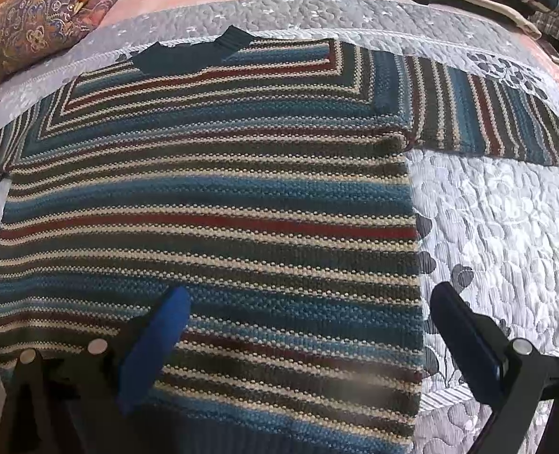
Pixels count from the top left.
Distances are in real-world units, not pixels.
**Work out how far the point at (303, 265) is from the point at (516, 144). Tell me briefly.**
approx 30cm

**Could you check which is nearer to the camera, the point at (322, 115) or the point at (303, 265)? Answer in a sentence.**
Pretty sure it's the point at (303, 265).

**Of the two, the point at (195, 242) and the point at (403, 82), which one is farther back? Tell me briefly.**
Probably the point at (403, 82).

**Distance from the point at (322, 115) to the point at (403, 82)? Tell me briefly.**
12cm or so.

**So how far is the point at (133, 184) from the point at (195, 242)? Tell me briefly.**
Approximately 10cm.

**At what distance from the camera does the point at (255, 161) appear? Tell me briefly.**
About 27cm.

